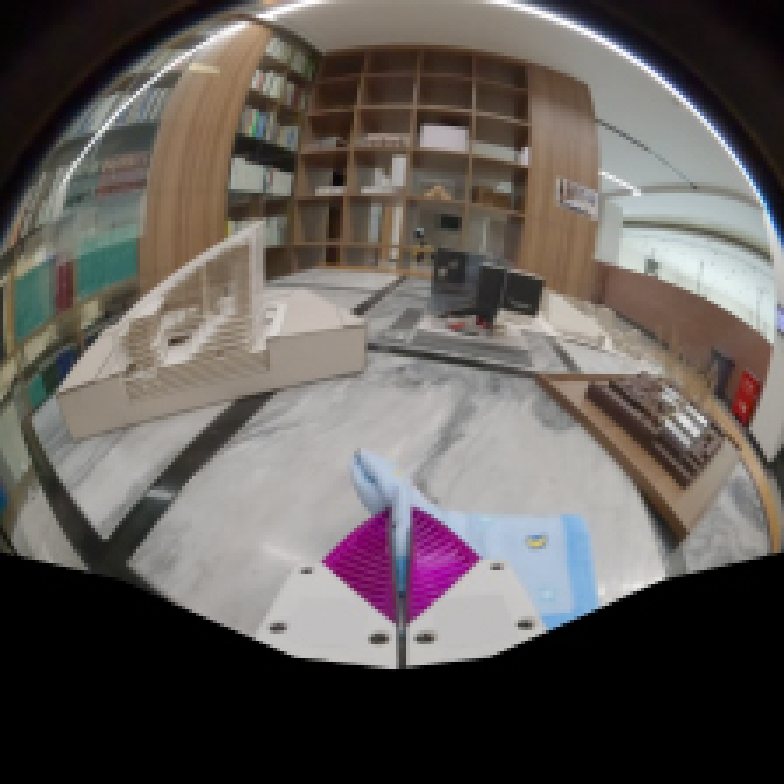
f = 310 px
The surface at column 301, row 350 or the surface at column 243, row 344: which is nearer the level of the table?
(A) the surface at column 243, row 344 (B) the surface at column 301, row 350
(B) the surface at column 301, row 350
